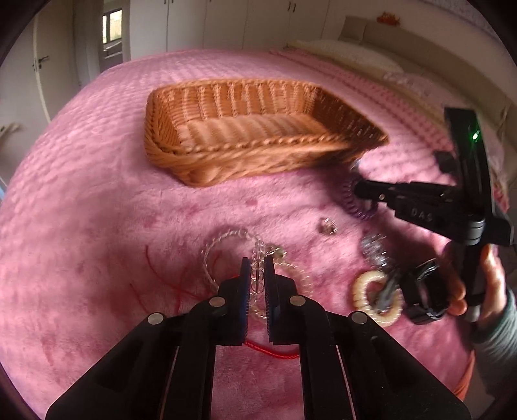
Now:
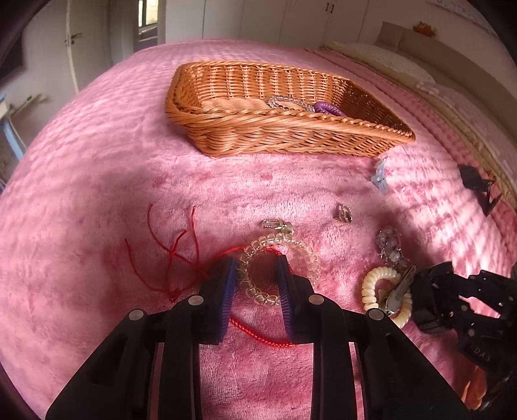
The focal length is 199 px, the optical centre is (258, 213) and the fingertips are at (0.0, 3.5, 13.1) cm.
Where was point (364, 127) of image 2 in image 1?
[340, 142]
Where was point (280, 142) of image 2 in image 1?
[260, 165]
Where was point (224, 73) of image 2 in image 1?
[196, 95]
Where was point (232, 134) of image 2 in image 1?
[215, 168]
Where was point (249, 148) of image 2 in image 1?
[231, 175]
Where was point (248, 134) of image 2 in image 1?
[231, 165]
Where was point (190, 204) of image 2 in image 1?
[185, 240]
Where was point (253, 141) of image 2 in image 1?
[235, 170]
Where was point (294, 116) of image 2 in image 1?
[273, 143]
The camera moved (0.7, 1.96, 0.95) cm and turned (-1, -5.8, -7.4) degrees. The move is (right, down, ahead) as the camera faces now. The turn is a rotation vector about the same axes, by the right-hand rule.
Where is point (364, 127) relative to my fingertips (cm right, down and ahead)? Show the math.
Match in image 1: (340, 142)
Lens distortion: too large to triangulate
Depth ≈ 15.4 cm
Right of the camera ≈ 9.9 cm
Down from the camera ≈ -8.0 cm
Offset = (right, down, depth) - fingertips = (9.9, -8.0, 15.4) - (0.0, 3.5, 13.1) = (9.9, -11.5, 2.3) cm
Would closing now pinch that exact spot? no
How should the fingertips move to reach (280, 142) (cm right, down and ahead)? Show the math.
Match in image 1: (260, 165)
Lens distortion: too large to triangulate
Depth ≈ 18.4 cm
Right of the camera ≈ 2.1 cm
Down from the camera ≈ -6.9 cm
Offset = (right, down, depth) - fingertips = (2.1, -6.9, 18.4) - (0.0, 3.5, 13.1) = (2.1, -10.4, 5.3) cm
Would closing now pinch that exact spot? no
